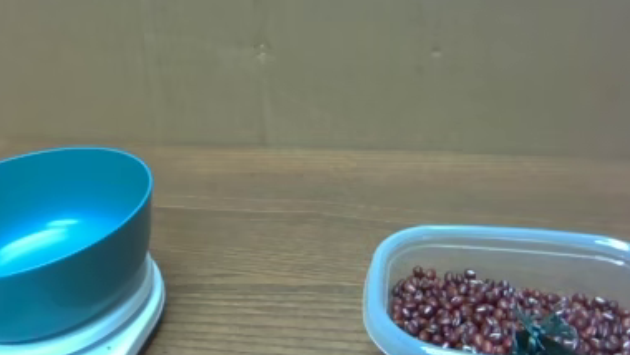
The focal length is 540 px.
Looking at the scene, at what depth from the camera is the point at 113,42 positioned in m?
0.637

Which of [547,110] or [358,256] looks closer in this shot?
[358,256]

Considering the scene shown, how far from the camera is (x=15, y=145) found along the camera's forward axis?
70.3 cm

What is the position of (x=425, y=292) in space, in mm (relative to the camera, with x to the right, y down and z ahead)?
(65, 69, 338)

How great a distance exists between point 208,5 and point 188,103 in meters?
0.125

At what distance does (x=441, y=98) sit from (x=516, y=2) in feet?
0.388

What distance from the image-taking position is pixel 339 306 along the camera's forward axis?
15.64 inches

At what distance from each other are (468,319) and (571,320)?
5.7 cm

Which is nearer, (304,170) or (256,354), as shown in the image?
(256,354)

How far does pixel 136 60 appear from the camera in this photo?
2.112 ft

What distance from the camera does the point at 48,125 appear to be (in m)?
0.707

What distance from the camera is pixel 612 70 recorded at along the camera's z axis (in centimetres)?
56.5

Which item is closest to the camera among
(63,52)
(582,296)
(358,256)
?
(582,296)

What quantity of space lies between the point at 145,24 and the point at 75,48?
0.352 ft

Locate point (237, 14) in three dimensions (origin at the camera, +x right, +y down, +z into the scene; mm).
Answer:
(-88, -185, 599)

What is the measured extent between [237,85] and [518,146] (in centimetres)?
32.1

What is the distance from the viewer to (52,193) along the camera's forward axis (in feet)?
1.324

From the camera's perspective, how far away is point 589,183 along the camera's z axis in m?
0.561

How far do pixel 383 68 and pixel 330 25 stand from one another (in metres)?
0.075

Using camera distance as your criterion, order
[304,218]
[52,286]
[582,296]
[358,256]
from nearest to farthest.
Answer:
[52,286]
[582,296]
[358,256]
[304,218]

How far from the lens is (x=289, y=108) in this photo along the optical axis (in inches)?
25.14

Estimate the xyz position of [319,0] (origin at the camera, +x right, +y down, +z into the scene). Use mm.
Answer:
(3, -190, 578)

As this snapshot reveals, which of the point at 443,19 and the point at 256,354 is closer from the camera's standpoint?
the point at 256,354
